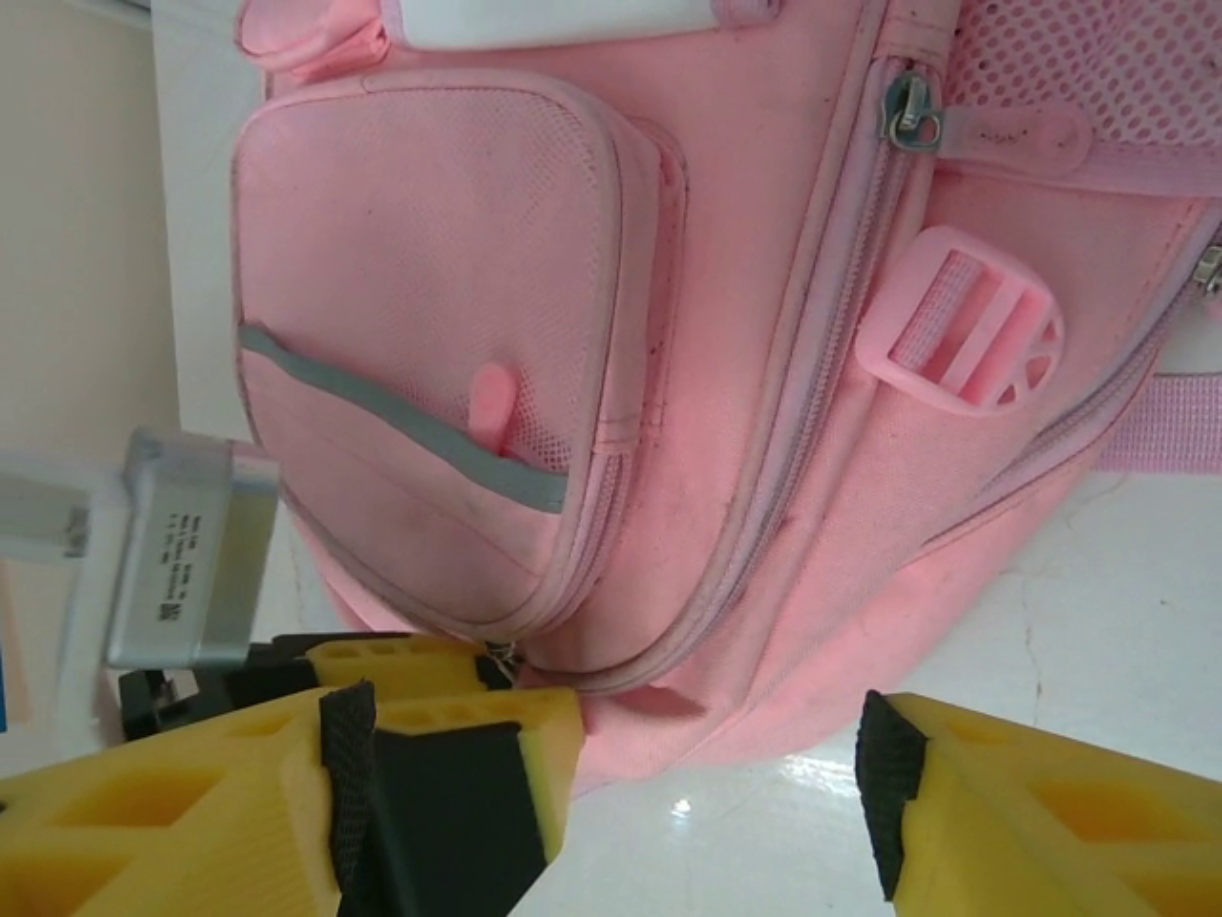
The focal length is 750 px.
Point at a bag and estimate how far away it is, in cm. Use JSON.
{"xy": [673, 363], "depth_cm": 17.8}
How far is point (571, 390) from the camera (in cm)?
17.8
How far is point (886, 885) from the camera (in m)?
0.087
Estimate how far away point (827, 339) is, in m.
0.155
